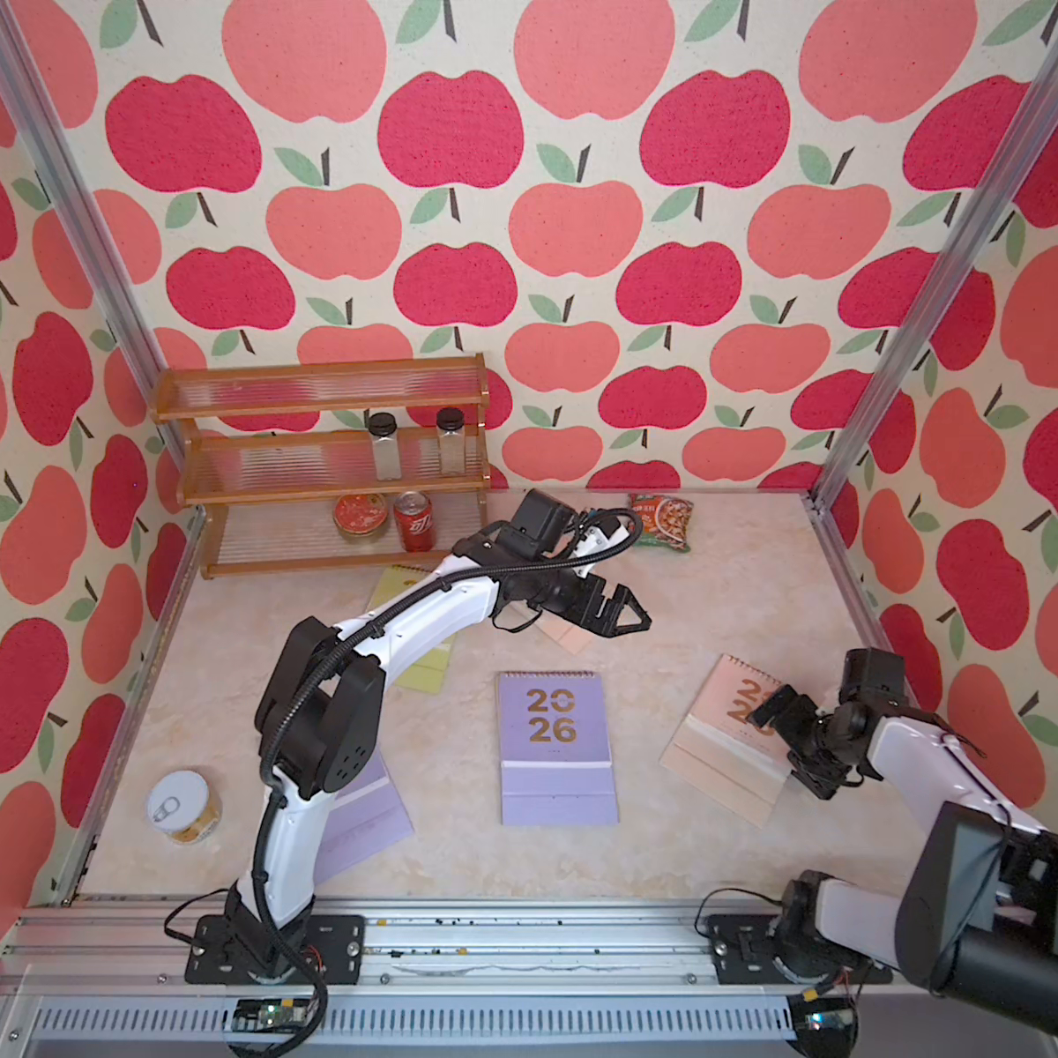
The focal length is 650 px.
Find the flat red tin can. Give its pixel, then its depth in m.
(360, 517), 1.128 m
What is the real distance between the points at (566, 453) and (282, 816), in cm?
82.8
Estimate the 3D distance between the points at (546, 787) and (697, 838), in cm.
20.4
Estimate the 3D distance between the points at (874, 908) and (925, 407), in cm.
75.5
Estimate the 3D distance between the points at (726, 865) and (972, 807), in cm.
41.3
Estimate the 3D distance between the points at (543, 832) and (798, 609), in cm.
56.2
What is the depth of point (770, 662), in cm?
101.2
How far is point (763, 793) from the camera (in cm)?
86.7
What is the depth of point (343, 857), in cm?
83.1
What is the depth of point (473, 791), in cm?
87.4
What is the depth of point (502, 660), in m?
1.00
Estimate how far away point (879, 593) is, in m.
1.10
